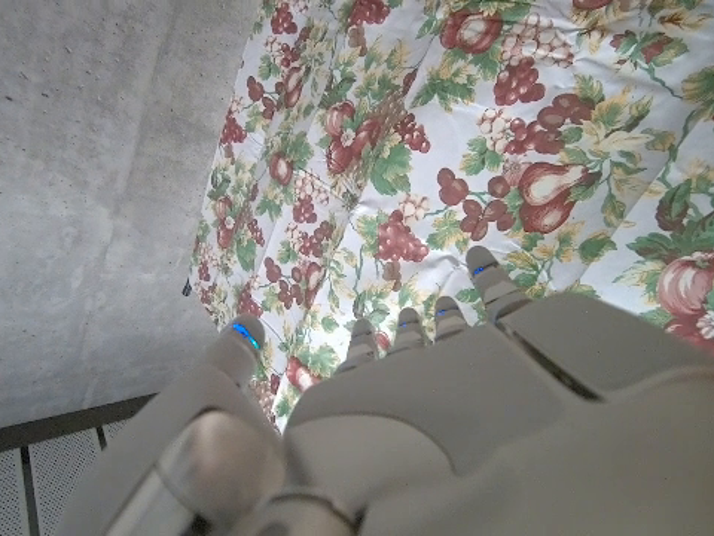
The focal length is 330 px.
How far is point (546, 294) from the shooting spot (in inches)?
16.28

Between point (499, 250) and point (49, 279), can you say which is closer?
point (499, 250)

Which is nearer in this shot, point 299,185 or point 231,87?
point 299,185

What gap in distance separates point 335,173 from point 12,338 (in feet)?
3.13

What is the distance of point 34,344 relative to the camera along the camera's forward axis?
2.814 ft

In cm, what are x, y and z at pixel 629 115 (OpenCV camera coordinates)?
(31.1, -16.0, 41.3)

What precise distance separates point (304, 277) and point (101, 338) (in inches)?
30.86

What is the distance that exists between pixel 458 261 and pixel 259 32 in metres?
0.67

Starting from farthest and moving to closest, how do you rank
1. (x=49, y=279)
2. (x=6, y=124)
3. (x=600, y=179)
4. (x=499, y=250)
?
1. (x=49, y=279)
2. (x=6, y=124)
3. (x=499, y=250)
4. (x=600, y=179)

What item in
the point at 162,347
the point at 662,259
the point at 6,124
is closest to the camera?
the point at 662,259

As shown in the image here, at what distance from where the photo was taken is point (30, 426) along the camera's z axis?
38.94 inches

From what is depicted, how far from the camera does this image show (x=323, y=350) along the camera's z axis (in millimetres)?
637

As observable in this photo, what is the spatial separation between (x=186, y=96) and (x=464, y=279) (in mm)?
737

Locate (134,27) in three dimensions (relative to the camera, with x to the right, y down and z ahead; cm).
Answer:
(-44.8, -44.2, 64.5)

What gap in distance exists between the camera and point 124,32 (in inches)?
25.12

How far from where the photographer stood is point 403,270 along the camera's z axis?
56.9 centimetres

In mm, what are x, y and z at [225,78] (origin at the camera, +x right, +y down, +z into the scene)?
(-326, -428, 805)

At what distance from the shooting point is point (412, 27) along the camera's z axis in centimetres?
57.9

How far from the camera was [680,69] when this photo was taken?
39.2cm

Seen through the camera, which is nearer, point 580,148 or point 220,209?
point 580,148

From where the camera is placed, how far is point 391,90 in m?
0.60

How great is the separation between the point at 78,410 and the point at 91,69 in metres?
1.07

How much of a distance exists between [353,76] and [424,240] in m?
0.33
